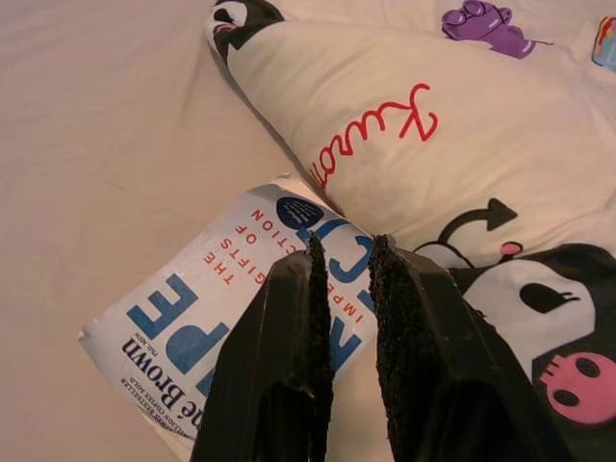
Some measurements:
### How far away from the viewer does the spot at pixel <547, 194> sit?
About 23.8 cm.

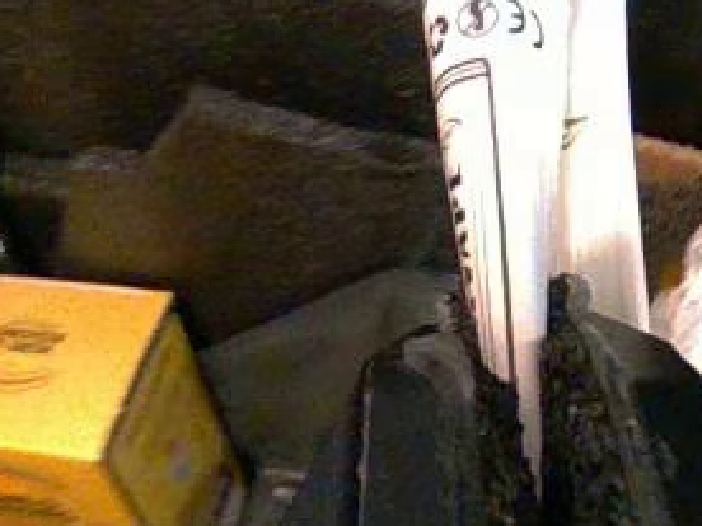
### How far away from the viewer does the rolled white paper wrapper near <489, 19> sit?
About 10.7 cm.

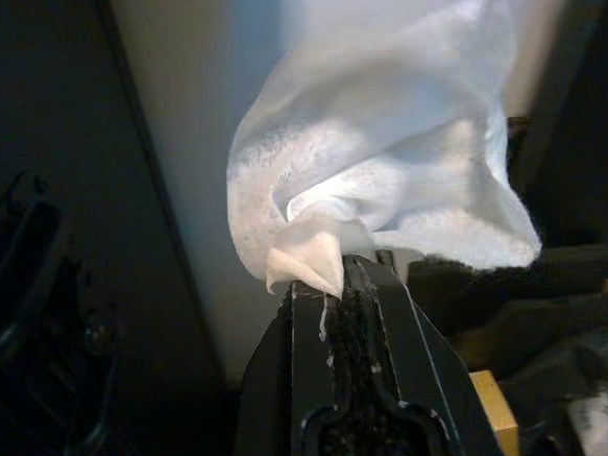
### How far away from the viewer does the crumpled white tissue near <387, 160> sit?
About 10.4 cm.

